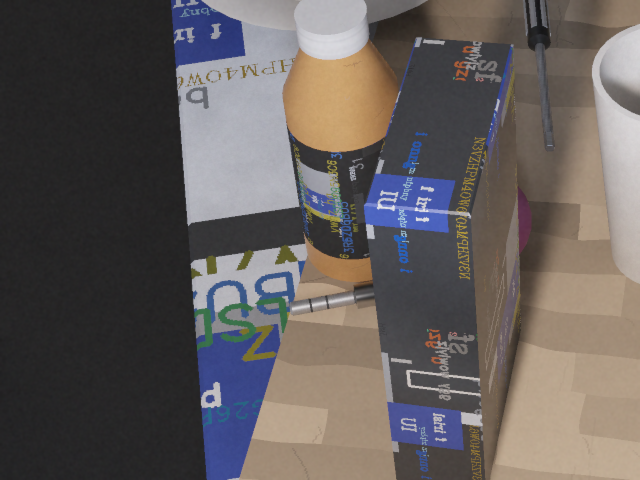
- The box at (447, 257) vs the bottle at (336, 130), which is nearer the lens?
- Of the box at (447, 257) and the bottle at (336, 130), nearest the camera position is the box.
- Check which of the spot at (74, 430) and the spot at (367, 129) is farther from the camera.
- From the camera's viewpoint, the farther of the spot at (74, 430) and the spot at (367, 129) is the spot at (74, 430).
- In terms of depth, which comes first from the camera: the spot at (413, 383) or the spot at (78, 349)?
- Out of the spot at (413, 383) and the spot at (78, 349), closest to the camera is the spot at (413, 383).
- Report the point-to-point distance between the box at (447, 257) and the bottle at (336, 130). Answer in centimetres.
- In the real scene, the box at (447, 257) and the bottle at (336, 130) are separated by 13.7 cm, point to point.
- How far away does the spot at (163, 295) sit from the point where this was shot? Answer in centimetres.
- As far as I can tell, the spot at (163, 295) is 204.3 cm from the camera.
